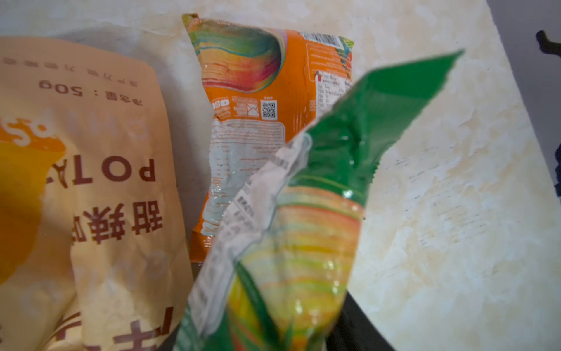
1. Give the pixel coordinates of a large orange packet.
(91, 182)
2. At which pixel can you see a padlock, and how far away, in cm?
No padlock visible.
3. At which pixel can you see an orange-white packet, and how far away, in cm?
(252, 121), 12.6cm
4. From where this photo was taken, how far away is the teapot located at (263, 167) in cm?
Not found.
